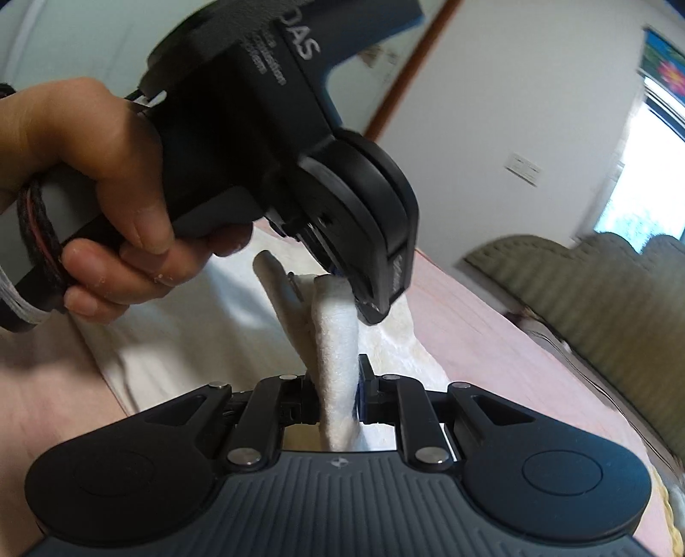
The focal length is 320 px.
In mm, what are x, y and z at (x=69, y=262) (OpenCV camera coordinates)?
(-113, -12, 97)

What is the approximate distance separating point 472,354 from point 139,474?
0.422 metres

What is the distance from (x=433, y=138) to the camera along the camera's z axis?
4.594ft

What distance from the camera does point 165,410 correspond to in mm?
70

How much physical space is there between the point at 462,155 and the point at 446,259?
51.0cm

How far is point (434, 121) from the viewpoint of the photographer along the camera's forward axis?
138.3 centimetres

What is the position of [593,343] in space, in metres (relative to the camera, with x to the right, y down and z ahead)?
(1.105, 0.226, 1.074)

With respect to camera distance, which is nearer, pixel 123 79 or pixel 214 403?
pixel 214 403

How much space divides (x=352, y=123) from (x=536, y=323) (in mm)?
1202

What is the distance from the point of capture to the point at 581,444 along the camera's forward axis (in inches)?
1.98

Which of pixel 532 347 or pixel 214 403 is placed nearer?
pixel 214 403

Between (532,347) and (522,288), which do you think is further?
(522,288)

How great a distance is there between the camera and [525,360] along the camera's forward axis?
1.662 feet

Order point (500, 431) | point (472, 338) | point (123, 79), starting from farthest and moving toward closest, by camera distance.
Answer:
point (123, 79), point (472, 338), point (500, 431)

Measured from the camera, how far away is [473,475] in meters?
0.049

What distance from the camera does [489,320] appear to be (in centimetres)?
60.0

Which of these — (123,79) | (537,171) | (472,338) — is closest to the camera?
(472,338)

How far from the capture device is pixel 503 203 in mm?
1278

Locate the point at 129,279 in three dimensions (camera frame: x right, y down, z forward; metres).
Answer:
(-0.094, -0.006, 0.119)

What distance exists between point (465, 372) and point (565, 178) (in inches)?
51.08

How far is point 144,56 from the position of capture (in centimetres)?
53.5

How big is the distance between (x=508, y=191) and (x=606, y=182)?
0.509m

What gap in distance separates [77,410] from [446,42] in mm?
1944
